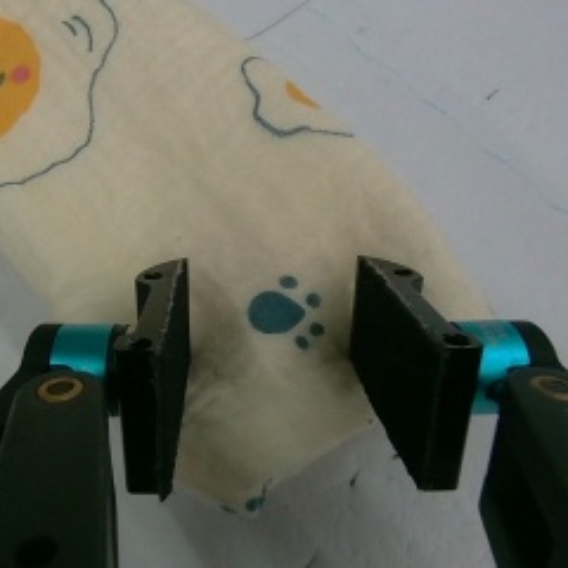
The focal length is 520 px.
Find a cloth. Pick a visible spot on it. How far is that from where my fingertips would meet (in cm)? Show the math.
Where the fingertips would meet: pixel (260, 313), depth ≈ 11.2 cm
Cloth: pixel (133, 147), depth ≈ 11.4 cm
Forward = object depth − fingertip depth = 11.4 − 11.2 = 0.2 cm
Right of the fingertips ≈ -2.8 cm
Down from the fingertips ≈ -3.7 cm
Total distance = √(forward² + right² + down²) = √(0.2² + (-2.8)² + (-3.7)²) = 4.6 cm
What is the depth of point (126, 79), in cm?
11.7
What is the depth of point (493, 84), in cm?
13.1
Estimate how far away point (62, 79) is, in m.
0.116
